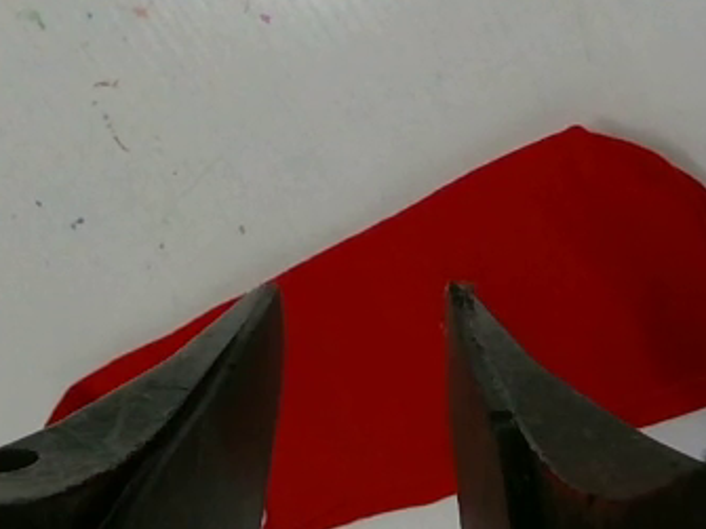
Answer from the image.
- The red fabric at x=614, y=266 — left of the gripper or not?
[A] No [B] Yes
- [A] No
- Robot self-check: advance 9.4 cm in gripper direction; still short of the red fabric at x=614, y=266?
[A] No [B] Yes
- [A] No
